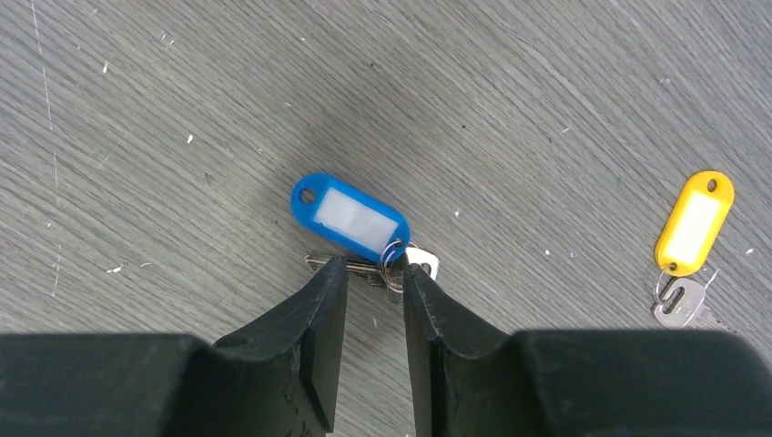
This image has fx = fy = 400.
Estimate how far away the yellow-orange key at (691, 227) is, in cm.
17.3
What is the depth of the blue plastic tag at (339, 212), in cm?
15.2
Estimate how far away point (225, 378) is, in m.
0.042
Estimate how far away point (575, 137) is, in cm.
16.1
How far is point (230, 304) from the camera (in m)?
0.152
